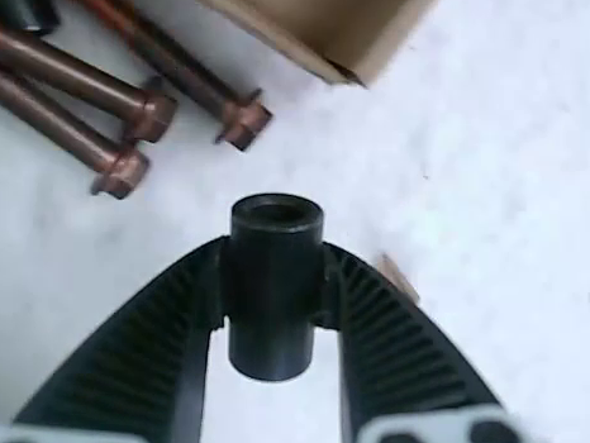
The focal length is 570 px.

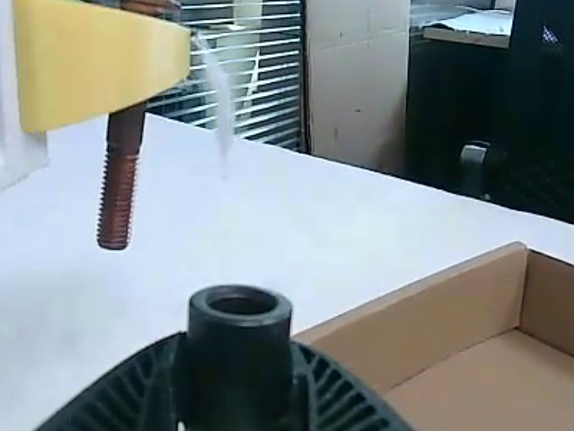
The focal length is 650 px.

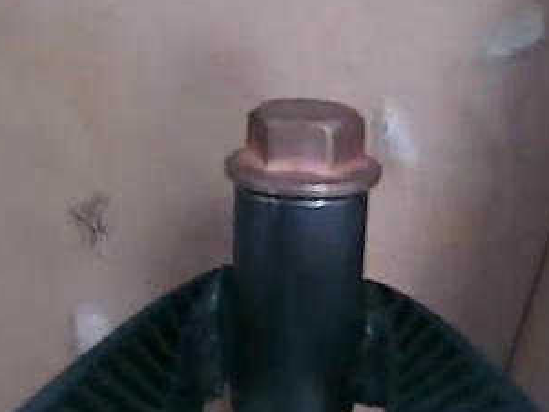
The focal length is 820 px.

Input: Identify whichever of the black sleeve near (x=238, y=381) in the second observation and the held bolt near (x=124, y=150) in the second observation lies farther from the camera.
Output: It's the held bolt.
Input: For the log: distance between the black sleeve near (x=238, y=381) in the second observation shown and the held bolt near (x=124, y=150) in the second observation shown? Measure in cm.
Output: Approximately 8.0 centimetres.
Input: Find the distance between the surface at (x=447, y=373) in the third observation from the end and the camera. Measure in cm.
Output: It's about 9.3 centimetres away.
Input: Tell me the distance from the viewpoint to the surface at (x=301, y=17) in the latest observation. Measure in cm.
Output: Its depth is about 13.8 centimetres.
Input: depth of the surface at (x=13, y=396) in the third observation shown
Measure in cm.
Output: It's about 14.8 centimetres away.
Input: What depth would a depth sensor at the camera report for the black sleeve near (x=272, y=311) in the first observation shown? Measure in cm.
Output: Roughly 12.0 centimetres from the viewpoint.
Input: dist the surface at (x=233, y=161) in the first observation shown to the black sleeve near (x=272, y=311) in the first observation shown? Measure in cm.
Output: Somewhere around 7.2 centimetres.
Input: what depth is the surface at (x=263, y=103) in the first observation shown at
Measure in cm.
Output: Its depth is about 17.3 centimetres.
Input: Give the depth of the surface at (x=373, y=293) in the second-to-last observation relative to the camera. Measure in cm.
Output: 32.1 centimetres or so.
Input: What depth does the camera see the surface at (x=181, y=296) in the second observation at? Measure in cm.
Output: Estimated at 30.4 centimetres.
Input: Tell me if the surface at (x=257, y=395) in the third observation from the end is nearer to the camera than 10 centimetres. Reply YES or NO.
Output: NO
